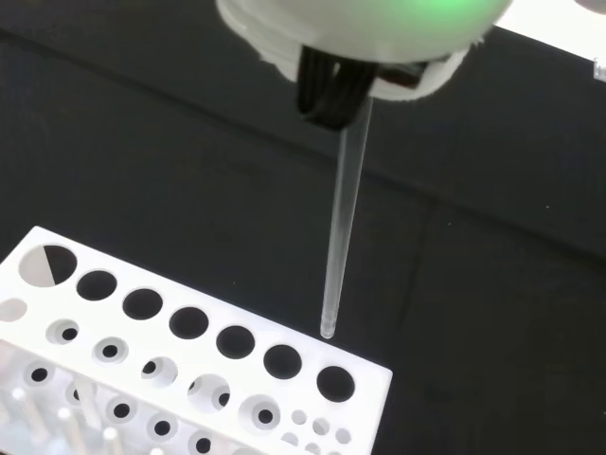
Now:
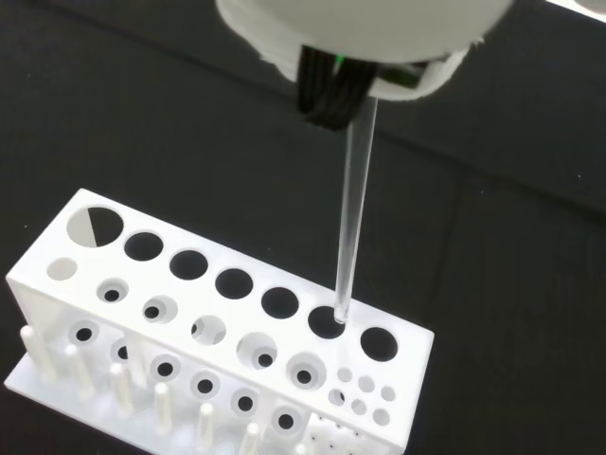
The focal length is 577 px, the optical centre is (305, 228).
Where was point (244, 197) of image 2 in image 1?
[210, 231]
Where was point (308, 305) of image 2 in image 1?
[264, 344]
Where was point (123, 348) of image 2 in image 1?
[76, 390]
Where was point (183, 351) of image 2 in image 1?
[131, 394]
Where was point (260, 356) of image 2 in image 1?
[221, 396]
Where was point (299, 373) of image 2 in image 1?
[261, 413]
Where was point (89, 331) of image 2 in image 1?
[45, 371]
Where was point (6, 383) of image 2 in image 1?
out of view
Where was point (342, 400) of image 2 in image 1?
[295, 444]
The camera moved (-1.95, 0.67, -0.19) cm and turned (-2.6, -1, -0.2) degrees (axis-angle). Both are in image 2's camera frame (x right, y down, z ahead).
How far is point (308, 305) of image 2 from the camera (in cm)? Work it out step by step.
Same point in image 1: (264, 344)
Lens distortion: small
Corrected for the turn = (264, 344) rotated by (2.6, 1, 0.2) degrees = (274, 317)
Disparity in x = 274 - 308 = -34 px
Pixels from centre = 274 - 305 = -31 px
Depth = (focal length · move right - pixels from centre · move ahead) / disparity = (577 · (-1.95) - (-31) · (-0.19)) / (-34) = (-1125.15 - 5.89) / (-34) = -1131.04 / (-34) = 33.3 cm
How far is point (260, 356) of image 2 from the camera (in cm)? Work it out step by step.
Same point in image 1: (221, 396)
Lens distortion: small
Corrected for the turn = (221, 396) rotated by (2.6, 1, 0.2) degrees = (232, 367)
Disparity in x = 232 - 260 = -28 px
Pixels from centre = 232 - 305 = -73 px
Depth = (focal length · move right - pixels from centre · move ahead) / disparity = (577 · (-1.95) - (-73) · (-0.19)) / (-28) = (-1125.15 - 13.87) / (-28) = -1139.02 / (-28) = 40.7 cm
